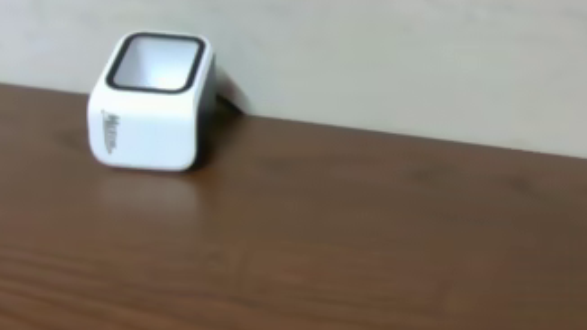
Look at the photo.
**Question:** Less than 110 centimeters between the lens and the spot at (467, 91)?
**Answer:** yes

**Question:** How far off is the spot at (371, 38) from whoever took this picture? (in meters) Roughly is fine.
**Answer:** 0.54 meters or so.

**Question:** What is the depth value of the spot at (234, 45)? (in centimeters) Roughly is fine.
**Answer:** Somewhere near 59 centimeters.

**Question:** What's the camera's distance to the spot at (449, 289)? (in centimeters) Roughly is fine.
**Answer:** It's 37 centimeters away.

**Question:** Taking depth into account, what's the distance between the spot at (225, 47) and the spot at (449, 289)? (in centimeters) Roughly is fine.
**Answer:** That's roughly 34 centimeters.

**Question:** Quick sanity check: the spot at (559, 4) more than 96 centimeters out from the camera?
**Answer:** no

